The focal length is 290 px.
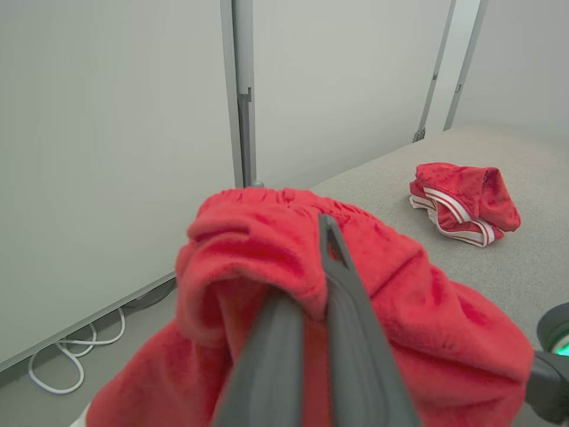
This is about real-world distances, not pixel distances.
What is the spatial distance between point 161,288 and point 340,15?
0.909m

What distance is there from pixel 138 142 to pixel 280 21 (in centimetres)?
42.8

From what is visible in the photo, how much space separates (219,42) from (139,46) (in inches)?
6.33

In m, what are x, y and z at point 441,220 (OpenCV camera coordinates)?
(0.239, 0.012, 0.414)

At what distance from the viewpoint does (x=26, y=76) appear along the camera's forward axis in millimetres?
448

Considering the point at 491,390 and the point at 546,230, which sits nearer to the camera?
the point at 491,390

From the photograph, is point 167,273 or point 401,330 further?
point 167,273

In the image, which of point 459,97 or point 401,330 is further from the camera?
point 459,97

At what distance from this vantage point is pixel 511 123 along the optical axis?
3.675 feet

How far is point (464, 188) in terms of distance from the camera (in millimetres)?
395

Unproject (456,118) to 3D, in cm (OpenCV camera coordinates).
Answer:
(83.6, -46.5, 129.7)

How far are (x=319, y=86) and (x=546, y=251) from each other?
2.306ft

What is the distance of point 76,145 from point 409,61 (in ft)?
3.842

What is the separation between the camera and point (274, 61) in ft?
2.347

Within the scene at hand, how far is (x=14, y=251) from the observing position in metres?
0.536

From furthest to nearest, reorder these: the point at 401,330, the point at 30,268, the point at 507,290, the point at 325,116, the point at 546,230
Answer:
the point at 325,116 > the point at 30,268 > the point at 546,230 > the point at 507,290 > the point at 401,330

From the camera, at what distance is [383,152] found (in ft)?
4.295

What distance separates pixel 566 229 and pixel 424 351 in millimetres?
575

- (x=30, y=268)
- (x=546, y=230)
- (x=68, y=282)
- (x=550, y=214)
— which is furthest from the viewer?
(x=68, y=282)

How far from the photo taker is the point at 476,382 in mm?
92

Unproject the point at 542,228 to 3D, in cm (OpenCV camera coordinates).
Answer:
(44.9, 2.8, 44.3)

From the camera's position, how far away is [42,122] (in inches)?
19.07

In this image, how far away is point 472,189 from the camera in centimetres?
38.3
